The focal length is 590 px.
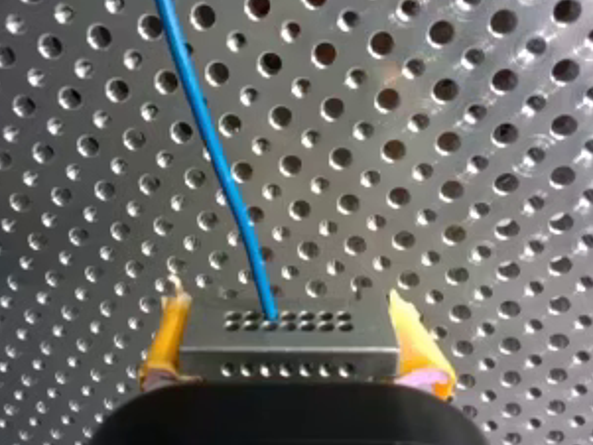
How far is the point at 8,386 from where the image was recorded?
31.4 centimetres

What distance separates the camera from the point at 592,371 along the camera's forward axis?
271 millimetres

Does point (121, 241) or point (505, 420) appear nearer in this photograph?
point (121, 241)

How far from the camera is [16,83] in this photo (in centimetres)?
23.0

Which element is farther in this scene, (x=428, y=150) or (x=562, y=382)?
(x=562, y=382)

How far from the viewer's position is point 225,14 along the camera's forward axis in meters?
0.211

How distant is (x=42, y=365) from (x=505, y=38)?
0.266 metres

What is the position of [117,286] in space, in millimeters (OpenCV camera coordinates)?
(-84, 30, 274)

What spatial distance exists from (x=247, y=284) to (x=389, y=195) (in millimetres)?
76

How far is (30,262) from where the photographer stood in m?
0.276

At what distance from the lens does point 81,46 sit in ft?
0.724

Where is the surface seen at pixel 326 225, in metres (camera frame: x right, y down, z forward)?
(0.013, 0.001, 0.252)

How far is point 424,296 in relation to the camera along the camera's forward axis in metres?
0.260

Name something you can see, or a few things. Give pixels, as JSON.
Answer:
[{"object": "thin blue cable", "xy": [215, 160]}, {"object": "grey rectangular connector", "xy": [288, 337]}]

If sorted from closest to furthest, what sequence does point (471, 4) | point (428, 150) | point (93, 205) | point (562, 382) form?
point (471, 4)
point (428, 150)
point (93, 205)
point (562, 382)

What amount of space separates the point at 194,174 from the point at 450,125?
0.103m

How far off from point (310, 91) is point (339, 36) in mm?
22

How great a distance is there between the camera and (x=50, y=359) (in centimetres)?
30.0
